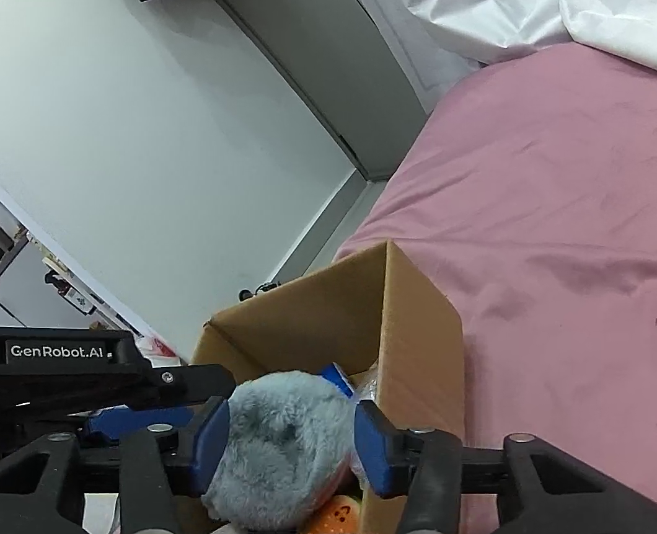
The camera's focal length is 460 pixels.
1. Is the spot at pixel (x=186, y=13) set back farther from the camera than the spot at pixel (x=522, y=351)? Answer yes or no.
Yes.
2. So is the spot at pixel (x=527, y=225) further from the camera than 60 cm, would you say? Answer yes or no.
No.
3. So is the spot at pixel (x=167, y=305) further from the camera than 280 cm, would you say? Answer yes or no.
No.
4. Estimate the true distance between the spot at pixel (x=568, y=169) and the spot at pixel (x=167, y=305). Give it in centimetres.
~117.8 cm.
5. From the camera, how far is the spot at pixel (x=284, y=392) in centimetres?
~23.4 cm.
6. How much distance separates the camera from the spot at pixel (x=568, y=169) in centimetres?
~33.0 cm.
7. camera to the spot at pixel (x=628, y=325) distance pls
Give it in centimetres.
~21.1 cm.
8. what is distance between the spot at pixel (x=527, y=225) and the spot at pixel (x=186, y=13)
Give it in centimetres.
~138.5 cm.
